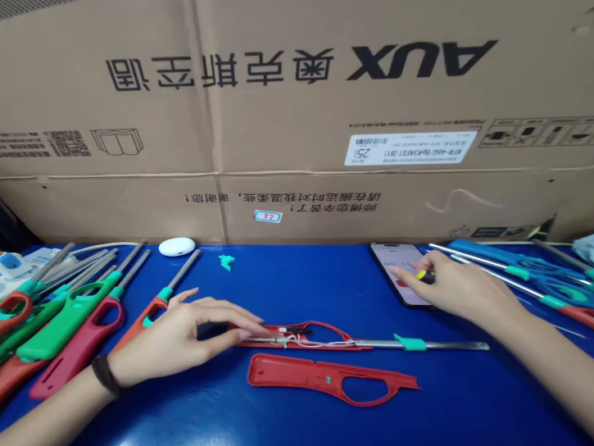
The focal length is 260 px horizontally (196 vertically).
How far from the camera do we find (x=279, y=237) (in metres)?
0.457

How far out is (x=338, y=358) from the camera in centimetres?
26.5

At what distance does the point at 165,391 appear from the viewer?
21.4 cm

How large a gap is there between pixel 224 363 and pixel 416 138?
39.8 cm

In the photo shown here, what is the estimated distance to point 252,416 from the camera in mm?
206

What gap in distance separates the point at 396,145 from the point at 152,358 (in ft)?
1.294

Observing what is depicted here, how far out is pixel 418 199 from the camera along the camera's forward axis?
1.420 ft

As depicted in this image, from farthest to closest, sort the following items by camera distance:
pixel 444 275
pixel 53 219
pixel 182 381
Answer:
pixel 53 219
pixel 444 275
pixel 182 381

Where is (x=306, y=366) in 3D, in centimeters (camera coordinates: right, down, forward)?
(0.7, 18.6, 25.0)

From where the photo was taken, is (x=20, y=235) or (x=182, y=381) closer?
(x=182, y=381)

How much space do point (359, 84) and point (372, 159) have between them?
0.112 meters

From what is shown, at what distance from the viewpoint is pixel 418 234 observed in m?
0.492

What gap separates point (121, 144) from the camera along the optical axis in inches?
12.26

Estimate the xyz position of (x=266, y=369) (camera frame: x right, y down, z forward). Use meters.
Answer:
(-0.030, 0.188, 0.241)

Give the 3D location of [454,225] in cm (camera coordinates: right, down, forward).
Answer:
(24.7, 0.9, 48.7)

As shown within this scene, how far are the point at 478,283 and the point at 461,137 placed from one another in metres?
0.225

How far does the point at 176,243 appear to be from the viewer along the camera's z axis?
1.349ft

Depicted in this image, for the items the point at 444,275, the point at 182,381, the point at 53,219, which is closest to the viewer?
the point at 182,381

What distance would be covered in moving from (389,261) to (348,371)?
0.226 m

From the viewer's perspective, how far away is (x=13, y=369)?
0.640 feet

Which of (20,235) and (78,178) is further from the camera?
(20,235)

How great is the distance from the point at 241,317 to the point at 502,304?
0.245 meters

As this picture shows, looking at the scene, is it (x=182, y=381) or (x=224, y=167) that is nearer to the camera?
(x=182, y=381)
